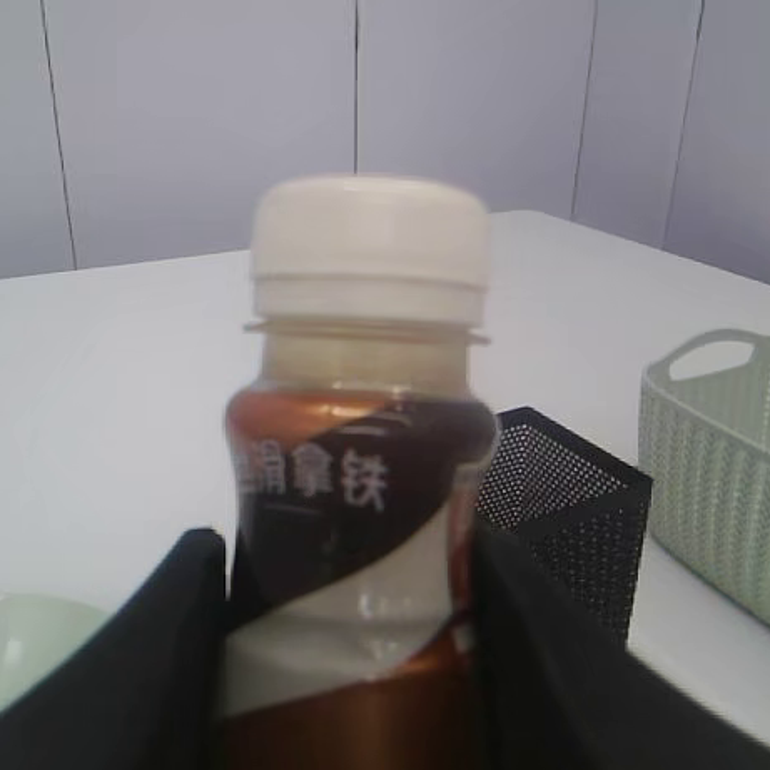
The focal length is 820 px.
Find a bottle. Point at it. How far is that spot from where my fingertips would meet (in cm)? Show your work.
Where the fingertips would meet: at (347, 590), depth ≈ 12.0 cm
Bottle: at (361, 435), depth ≈ 9.1 cm
Forward = object depth − fingertip depth = 9.1 − 12.0 = -2.9 cm
Right of the fingertips ≈ 0.1 cm
Down from the fingertips ≈ -2.5 cm
Total distance = √(forward² + right² + down²) = √((-2.9)² + 0.1² + (-2.5)²) = 3.8 cm
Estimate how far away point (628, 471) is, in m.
0.311
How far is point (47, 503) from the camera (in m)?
0.488
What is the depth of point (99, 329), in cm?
74.9
